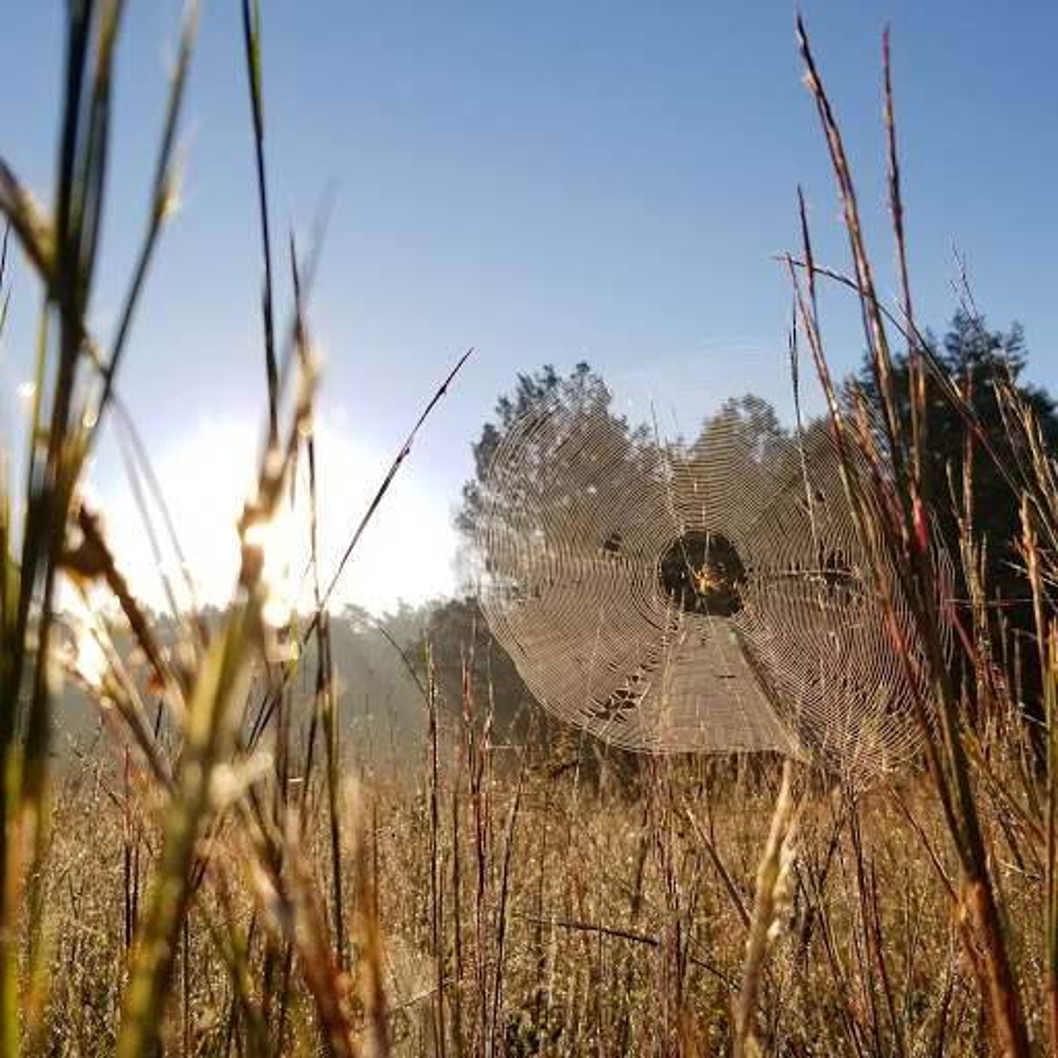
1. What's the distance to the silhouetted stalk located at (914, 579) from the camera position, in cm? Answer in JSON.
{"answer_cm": 98.2}
